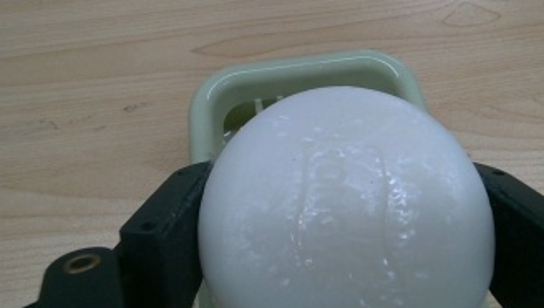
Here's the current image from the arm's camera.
- deeper object, the point at (282, 305) vs the point at (128, 106): the point at (128, 106)
- distance camera to the point at (58, 154): 16.1cm
- the point at (42, 229) depth estimate: 15.0cm
- Euclidean the point at (282, 305)–the point at (58, 154): 13.7cm
- the point at (73, 62) → the point at (526, 136) length: 21.2cm
- dist the point at (42, 229) to the point at (128, 106): 6.1cm
